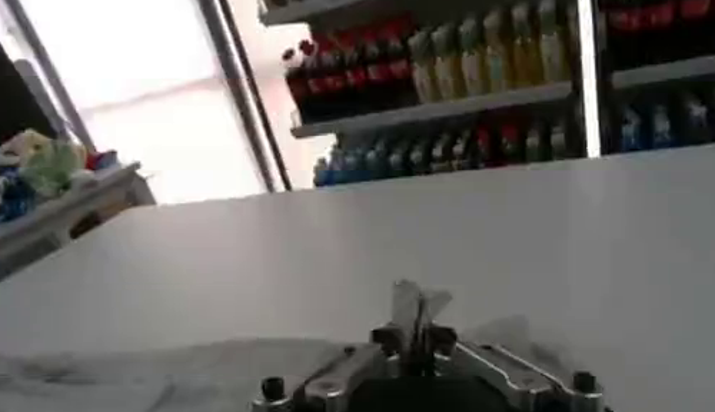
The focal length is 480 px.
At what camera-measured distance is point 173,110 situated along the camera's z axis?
8.861ft

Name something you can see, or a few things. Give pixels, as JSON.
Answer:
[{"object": "pinched tuft", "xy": [411, 311]}]

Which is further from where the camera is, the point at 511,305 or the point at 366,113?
the point at 366,113

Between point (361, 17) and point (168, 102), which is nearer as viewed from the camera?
point (361, 17)

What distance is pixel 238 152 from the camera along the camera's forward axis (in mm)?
2653

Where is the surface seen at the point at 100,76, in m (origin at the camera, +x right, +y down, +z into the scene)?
(-1.414, -0.710, 2.800)

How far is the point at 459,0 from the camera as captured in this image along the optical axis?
1.598 metres

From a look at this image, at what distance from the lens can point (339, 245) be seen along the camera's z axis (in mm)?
553

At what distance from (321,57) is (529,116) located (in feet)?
2.226

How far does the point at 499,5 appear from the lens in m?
1.556

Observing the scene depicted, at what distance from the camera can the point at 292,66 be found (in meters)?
1.597

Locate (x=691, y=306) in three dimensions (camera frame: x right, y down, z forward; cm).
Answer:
(23.4, 7.0, 30.6)

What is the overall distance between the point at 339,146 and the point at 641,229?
5.033 ft

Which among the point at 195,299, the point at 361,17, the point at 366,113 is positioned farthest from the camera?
the point at 361,17

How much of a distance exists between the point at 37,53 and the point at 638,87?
10.078ft

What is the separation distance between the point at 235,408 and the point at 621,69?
1191 mm

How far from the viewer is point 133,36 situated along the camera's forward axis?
8.472ft

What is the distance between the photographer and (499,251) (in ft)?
1.453
